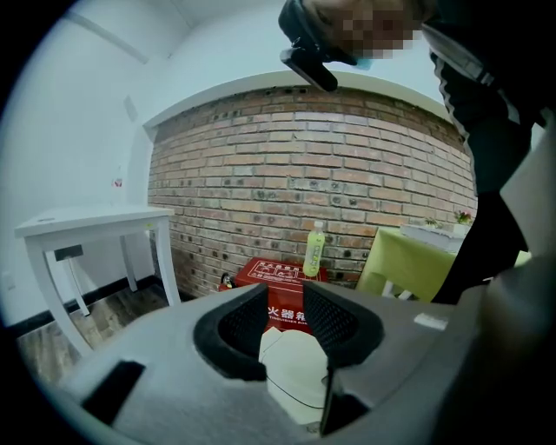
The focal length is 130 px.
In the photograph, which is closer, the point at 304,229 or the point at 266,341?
the point at 266,341

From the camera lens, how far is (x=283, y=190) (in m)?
0.585

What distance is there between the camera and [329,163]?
0.533 m

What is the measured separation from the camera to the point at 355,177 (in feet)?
1.691

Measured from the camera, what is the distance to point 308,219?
1.883ft

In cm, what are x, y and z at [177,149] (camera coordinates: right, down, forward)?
(-71.2, -49.0, 69.9)

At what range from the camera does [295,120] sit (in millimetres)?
541

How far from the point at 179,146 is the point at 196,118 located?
22.2 cm

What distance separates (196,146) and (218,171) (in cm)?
26.6

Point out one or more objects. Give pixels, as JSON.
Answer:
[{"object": "bin", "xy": [295, 366]}]

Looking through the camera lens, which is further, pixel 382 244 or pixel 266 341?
pixel 382 244

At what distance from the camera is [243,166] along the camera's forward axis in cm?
61.3

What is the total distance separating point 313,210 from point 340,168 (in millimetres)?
226

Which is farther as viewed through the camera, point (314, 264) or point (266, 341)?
point (314, 264)

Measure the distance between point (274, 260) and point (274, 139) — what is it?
58.0cm

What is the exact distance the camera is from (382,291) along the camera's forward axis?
43.5 cm

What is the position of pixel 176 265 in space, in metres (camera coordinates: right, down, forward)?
(-0.769, 0.338, 0.790)

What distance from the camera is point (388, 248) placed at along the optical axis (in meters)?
0.423
